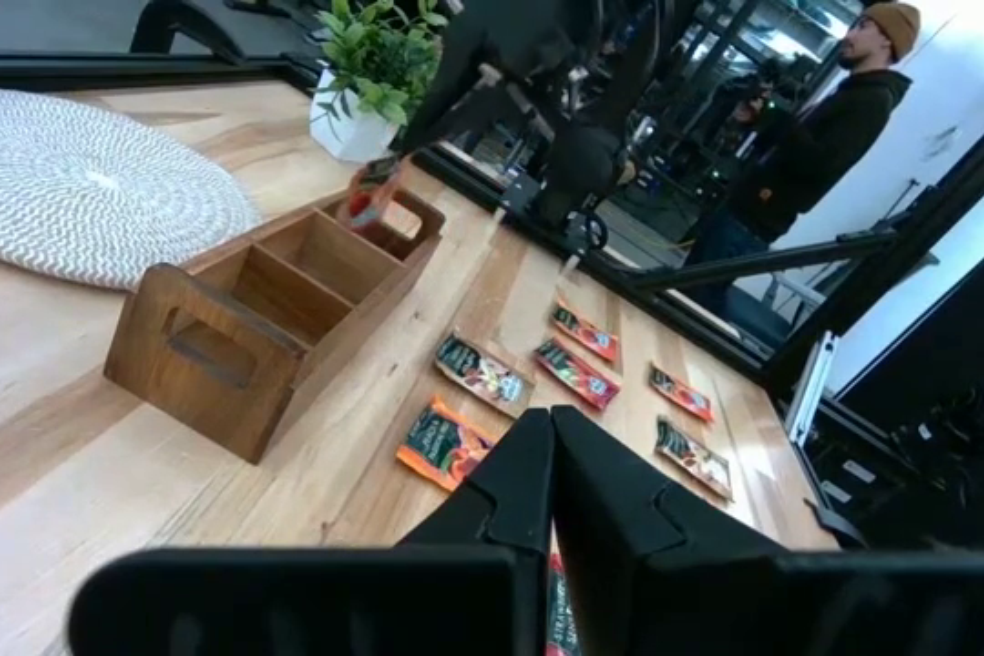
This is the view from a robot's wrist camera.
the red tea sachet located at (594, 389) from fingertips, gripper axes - Right 7.0 cm; down 16.1 cm; forward 36.2 cm
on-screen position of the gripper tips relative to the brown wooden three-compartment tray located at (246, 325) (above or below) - Below
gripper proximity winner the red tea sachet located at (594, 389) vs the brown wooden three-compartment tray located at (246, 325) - The brown wooden three-compartment tray
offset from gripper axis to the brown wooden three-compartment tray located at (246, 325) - Left 11.3 cm; down 2.3 cm
